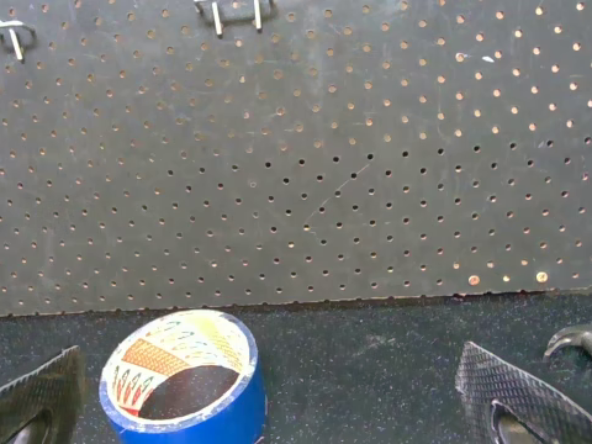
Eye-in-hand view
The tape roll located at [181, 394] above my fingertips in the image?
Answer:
no
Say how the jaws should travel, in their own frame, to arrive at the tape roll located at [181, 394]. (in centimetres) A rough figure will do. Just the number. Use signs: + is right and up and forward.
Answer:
(-6, -16, 11)
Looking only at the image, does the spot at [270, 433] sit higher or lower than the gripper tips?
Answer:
lower
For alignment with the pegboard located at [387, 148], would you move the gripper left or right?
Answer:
right
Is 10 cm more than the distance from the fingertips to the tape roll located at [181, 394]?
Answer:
no
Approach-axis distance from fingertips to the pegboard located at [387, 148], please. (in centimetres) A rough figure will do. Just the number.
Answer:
22
